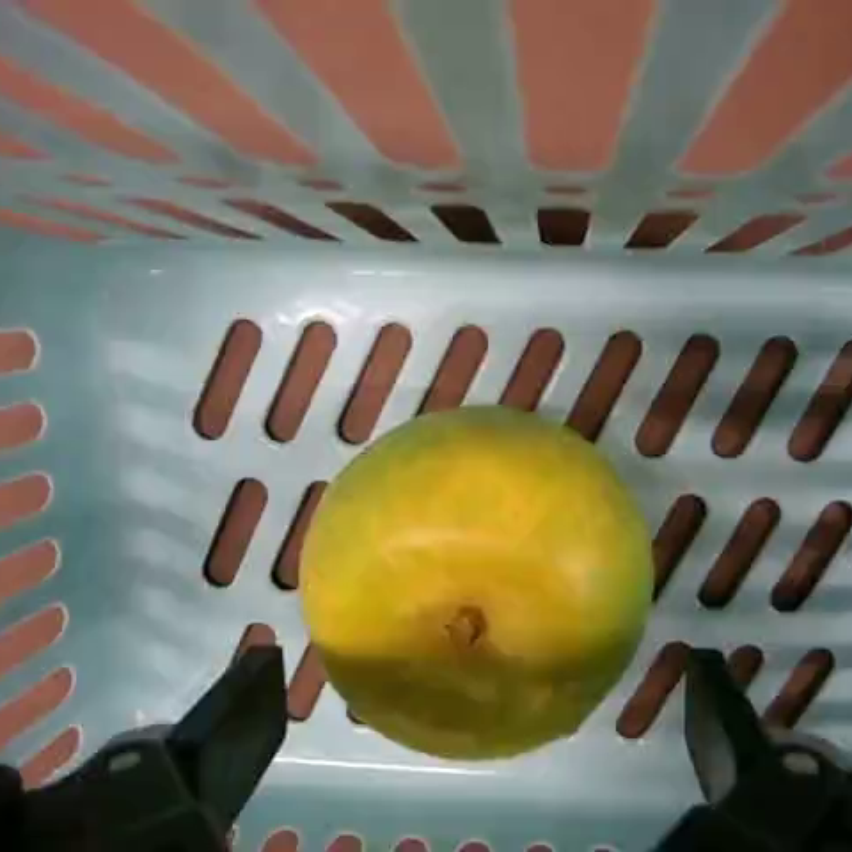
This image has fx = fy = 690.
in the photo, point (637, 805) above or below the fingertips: below
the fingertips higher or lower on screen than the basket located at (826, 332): lower
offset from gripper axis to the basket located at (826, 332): right 9.1 centimeters / up 7.4 centimeters
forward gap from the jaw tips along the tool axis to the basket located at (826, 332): 4.7 centimeters
